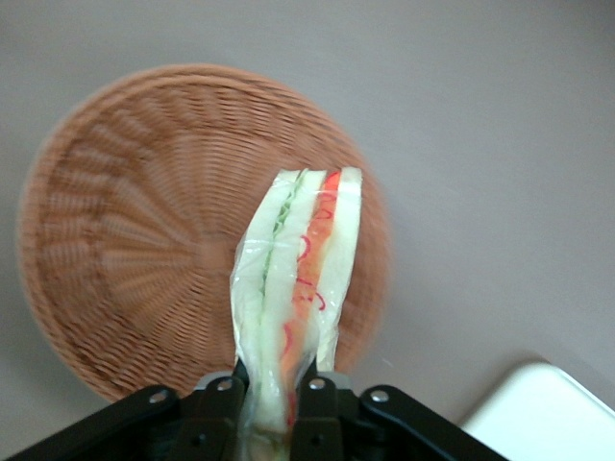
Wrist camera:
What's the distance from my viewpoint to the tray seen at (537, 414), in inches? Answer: 14.0 inches
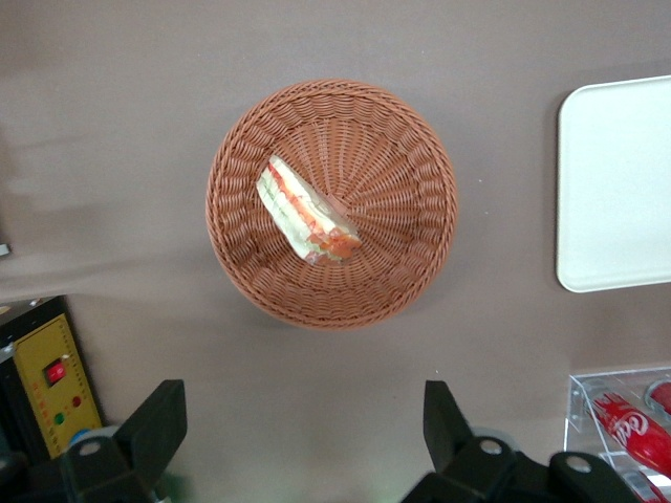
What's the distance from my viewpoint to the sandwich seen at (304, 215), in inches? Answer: 16.6 inches
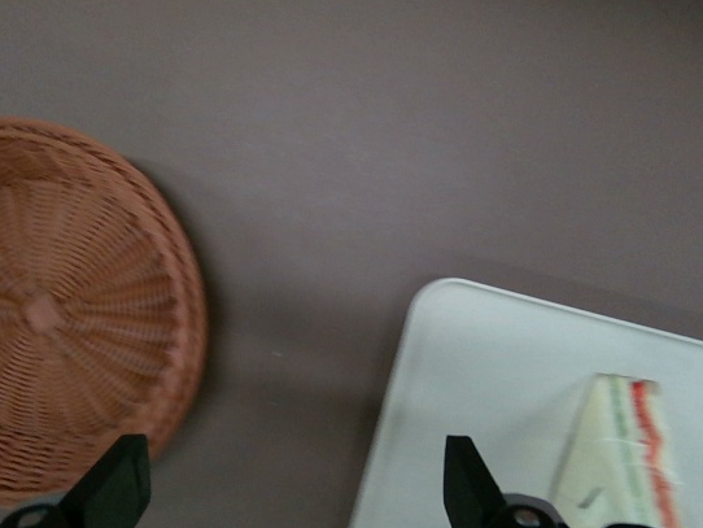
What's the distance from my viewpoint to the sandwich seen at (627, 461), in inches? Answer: 13.7 inches
